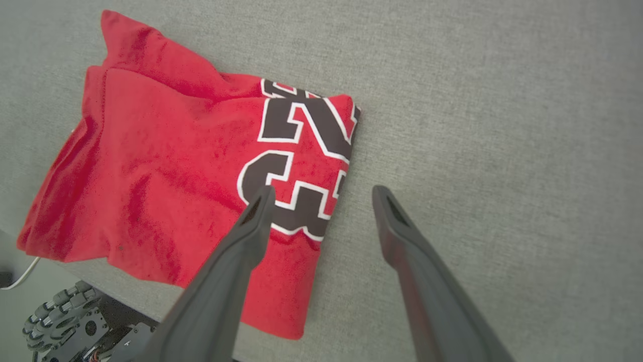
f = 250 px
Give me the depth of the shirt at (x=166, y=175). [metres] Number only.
0.170

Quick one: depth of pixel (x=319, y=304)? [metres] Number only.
0.167

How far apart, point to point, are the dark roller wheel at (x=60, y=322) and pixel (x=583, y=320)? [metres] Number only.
0.676

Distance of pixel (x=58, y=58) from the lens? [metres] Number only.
0.234

